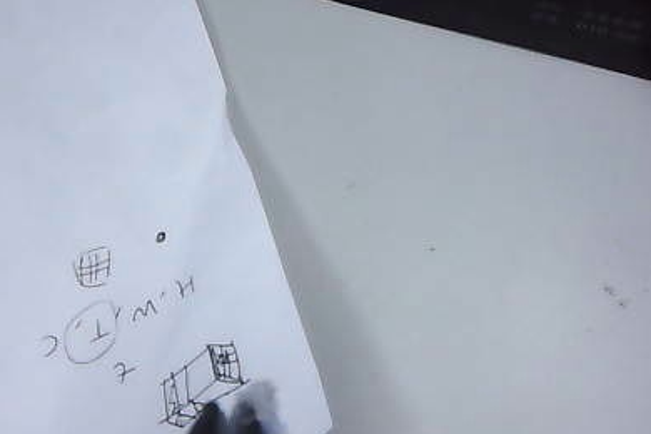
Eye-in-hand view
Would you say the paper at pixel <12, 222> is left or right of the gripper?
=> left
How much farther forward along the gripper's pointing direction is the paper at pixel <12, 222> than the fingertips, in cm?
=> 13.1
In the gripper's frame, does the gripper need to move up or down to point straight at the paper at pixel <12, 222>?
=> down
